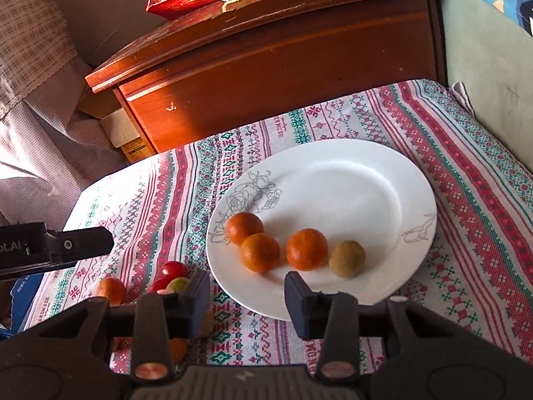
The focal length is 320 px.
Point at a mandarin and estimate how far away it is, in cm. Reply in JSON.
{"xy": [308, 247], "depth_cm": 22.6}
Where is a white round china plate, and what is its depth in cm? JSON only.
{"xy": [360, 191], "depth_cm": 27.7}
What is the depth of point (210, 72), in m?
0.378
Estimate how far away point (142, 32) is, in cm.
71.0
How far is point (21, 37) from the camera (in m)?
0.447
